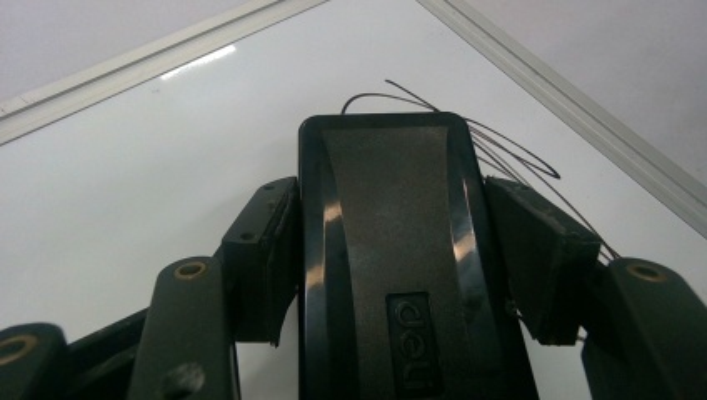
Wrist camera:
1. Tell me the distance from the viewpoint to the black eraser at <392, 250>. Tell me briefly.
Approximately 79 millimeters.
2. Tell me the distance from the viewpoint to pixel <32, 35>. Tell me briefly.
Approximately 168 millimeters.
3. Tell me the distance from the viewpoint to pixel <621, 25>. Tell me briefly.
Approximately 187 millimeters.
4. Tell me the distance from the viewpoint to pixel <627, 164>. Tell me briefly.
Approximately 137 millimeters.
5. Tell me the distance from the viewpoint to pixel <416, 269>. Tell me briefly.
Approximately 77 millimeters.
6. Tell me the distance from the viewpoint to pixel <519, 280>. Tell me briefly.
Approximately 76 millimeters.
